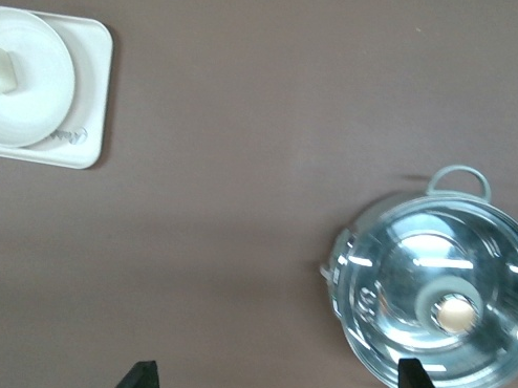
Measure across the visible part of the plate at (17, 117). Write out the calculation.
Real size ≈ 19.8 cm
Edge pixels: (21, 11), (21, 146)
Apparent size = 146 - 11 = 135 px
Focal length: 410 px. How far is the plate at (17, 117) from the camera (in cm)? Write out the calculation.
Distance from the camera = focal length · real size / apparent size = 410 · 19.8 / 135 = 60.1 cm
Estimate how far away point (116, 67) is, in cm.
60.3
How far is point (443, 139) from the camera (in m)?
0.579
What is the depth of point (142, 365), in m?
0.142
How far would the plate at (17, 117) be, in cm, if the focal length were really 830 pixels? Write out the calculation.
Distance from the camera = focal length · real size / apparent size = 830 · 19.8 / 135 = 121.7 cm
